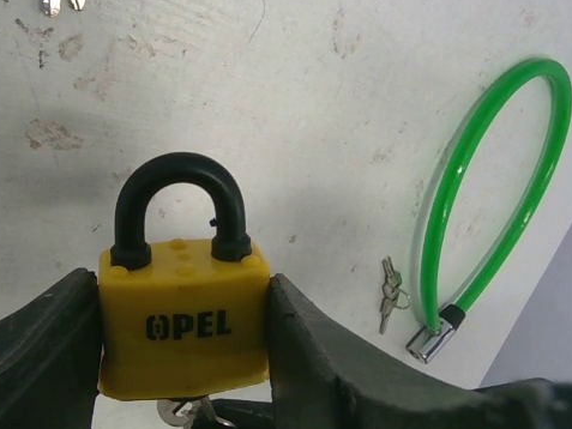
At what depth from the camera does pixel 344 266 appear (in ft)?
1.170

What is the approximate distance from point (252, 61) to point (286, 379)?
0.161 meters

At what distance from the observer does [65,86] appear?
174 mm

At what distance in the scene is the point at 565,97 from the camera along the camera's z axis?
0.455 metres

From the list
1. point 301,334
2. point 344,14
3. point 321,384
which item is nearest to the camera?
point 321,384

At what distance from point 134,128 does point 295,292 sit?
0.112 m

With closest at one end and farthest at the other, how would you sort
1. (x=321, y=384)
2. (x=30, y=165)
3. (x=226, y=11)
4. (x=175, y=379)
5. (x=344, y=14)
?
(x=321, y=384) → (x=175, y=379) → (x=30, y=165) → (x=226, y=11) → (x=344, y=14)

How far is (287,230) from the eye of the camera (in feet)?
0.975

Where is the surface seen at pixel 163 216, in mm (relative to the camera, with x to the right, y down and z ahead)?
(-56, 1, 230)

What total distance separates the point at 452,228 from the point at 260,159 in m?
0.240

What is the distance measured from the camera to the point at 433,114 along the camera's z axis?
35.1cm

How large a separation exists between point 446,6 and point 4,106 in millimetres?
249

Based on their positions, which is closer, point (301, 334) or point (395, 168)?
point (301, 334)

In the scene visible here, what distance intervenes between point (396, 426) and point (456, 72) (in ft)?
1.097

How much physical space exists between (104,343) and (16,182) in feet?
0.274

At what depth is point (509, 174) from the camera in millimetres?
473

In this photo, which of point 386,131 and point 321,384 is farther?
point 386,131

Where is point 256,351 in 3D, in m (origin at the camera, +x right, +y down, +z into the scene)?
(-0.008, 0.036, 0.137)

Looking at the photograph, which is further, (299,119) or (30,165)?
(299,119)

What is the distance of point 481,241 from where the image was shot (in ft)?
1.634

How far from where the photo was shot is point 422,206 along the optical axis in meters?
0.394

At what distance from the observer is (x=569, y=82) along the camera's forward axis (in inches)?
17.65

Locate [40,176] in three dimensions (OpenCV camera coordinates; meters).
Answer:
(-0.091, -0.014, 0.180)
